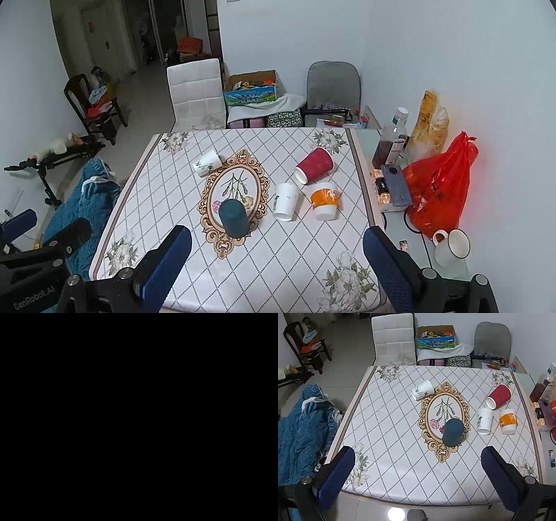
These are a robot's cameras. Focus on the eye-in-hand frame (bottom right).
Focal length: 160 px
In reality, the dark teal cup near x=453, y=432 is 6.4 cm wide.
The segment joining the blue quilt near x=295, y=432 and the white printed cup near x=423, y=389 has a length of 104.1 cm.
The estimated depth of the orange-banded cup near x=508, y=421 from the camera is 52.8 cm.
